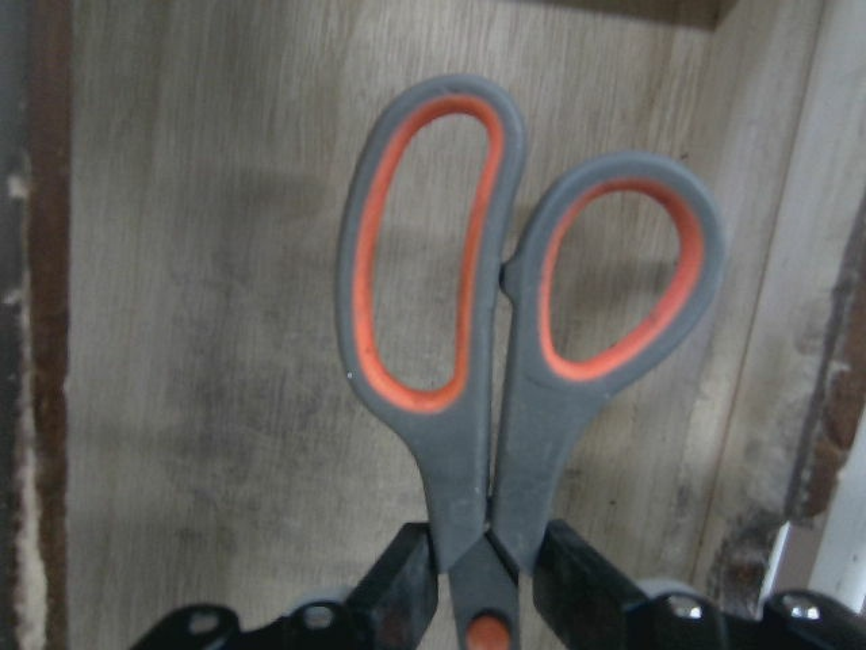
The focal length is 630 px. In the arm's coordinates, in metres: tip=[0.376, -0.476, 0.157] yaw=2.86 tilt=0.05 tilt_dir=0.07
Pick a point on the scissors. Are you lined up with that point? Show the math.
Scissors: at (485, 528)
Where the gripper would land: (482, 553)
Error right in the picture ~ 0.001 m
Error up in the picture ~ 0.015 m
Picture right, in the arm's axes = (cos(yaw), sin(yaw)) = (cos(2.86), sin(2.86)) = (-0.961, 0.278)
Picture up, in the arm's axes = (-sin(yaw), cos(yaw)) = (-0.278, -0.961)
Move = error right * picture right + error up * picture up = 0.001 * (-0.961, 0.278) + 0.015 * (-0.278, -0.961) = (-0.005, -0.014) m
New position = tip + move = (0.376, -0.476) + (-0.005, -0.014) = (0.371, -0.490) m
Distance to move = sqrt((-0.005)**2 + (-0.014)**2) = 0.015 m
Lined up (within 0.02 m)? 0.015 < 0.02, so yes
